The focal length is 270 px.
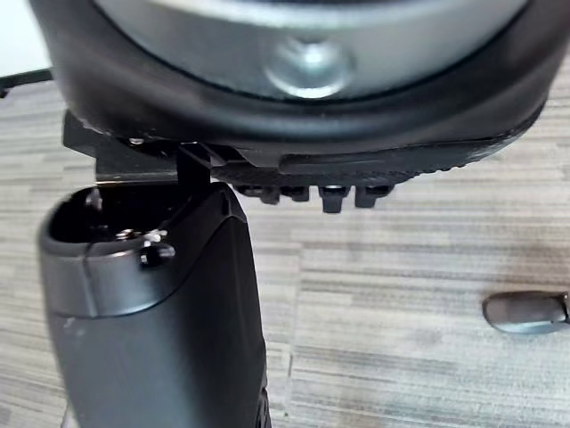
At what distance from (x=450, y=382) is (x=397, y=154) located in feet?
1.948

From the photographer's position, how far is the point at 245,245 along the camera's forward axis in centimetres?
7.6

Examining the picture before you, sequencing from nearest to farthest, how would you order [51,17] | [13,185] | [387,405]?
[51,17], [387,405], [13,185]

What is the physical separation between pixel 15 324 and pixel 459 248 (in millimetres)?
1108

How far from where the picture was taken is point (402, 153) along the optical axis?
65mm

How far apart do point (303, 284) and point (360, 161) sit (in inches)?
21.14

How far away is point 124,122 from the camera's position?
0.177 ft

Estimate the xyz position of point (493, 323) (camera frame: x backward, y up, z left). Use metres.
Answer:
(-0.498, -0.196, -0.378)

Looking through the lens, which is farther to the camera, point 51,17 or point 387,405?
point 387,405

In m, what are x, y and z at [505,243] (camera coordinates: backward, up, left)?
(-0.529, -0.051, -0.423)

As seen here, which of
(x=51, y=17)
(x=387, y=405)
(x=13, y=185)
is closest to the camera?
(x=51, y=17)

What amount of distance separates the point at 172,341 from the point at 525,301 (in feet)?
2.141

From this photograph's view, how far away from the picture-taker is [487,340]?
0.495 meters

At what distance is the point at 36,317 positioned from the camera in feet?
2.264

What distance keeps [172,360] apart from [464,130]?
0.245 ft

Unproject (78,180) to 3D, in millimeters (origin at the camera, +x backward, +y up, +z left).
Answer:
(-803, 111, 633)

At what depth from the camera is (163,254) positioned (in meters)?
0.047

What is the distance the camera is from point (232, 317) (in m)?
0.064

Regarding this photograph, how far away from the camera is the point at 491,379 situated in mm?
480

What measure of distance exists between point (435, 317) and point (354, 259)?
0.186 metres

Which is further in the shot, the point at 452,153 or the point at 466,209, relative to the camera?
the point at 466,209

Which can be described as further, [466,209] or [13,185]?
[13,185]

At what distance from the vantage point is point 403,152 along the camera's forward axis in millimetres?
64
